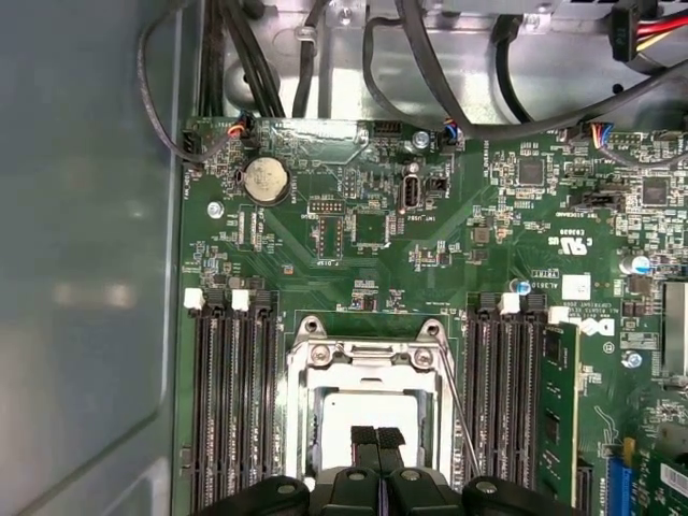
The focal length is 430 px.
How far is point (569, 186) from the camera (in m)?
0.197
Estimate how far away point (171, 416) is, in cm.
19.5
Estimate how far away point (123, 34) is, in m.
0.148
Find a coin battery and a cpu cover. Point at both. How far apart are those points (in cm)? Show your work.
Coin battery: pixel (266, 180), depth ≈ 19.2 cm
Cpu cover: pixel (303, 377), depth ≈ 19.3 cm
Gap in the image plane ≈ 9.1 cm
Depth gap = 19.3 − 19.2 = 0.1 cm
Straight-line distance = √(gap in the image plane² + depth gap²) = √(9.1² + 0.1²) = 9.1 cm
